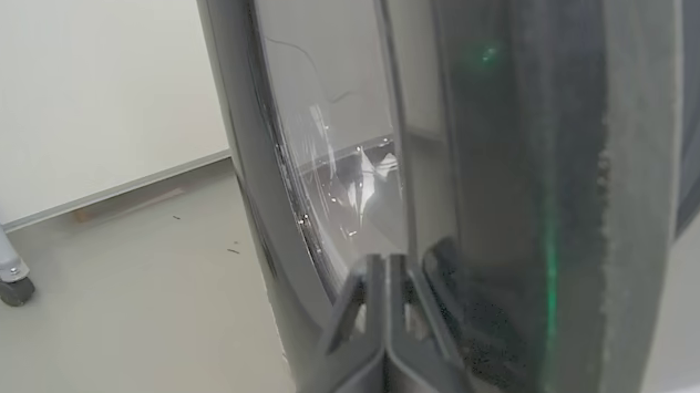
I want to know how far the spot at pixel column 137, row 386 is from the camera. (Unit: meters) About 0.768 m.
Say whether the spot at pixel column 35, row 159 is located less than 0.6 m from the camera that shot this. No.
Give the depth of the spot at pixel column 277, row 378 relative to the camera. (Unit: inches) About 29.3 in.
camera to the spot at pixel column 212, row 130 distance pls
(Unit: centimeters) About 149.0 cm.
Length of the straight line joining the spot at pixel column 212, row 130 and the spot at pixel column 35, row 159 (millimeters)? About 425 mm.
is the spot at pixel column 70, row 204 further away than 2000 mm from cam No.
